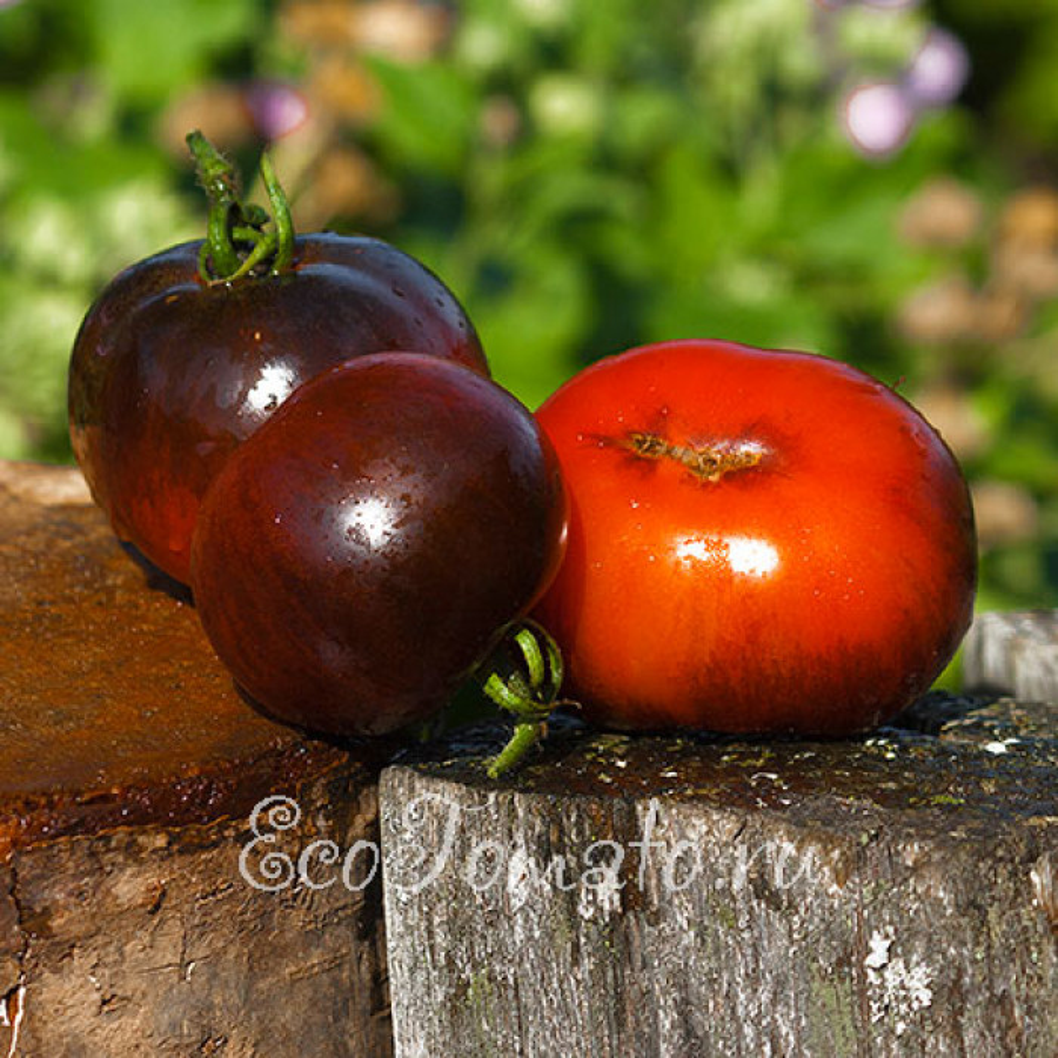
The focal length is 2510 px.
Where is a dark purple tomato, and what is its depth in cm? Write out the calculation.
Location: (230, 368)
Edge pixels: (76, 455), (417, 262)
Apparent span = √((417 − 76)² + (455 − 262)²) = 392 px
Real span ≈ 7.0 cm
Distance = focal length × real span / apparent span = 2510 × 7.0 / 392 = 44.8 cm
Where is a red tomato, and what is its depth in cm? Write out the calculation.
Location: (754, 541)
Edge pixels: (564, 475), (969, 620)
Apparent span = √((969 − 564)² + (620 − 475)²) = 430 px
Real span ≈ 7.4 cm
Distance = focal length × real span / apparent span = 2510 × 7.4 / 430 = 43.2 cm
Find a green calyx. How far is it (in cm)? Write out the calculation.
Location: (523, 688)
Edge pixels: (513, 767), (532, 621)
Apparent span = √((532 − 513)² + (767 − 621)²) = 147 px
Real span ≈ 2.4 cm
Distance = focal length × real span / apparent span = 2510 × 2.4 / 147 = 41.0 cm
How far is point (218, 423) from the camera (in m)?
0.437
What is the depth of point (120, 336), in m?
0.452
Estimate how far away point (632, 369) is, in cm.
45.1
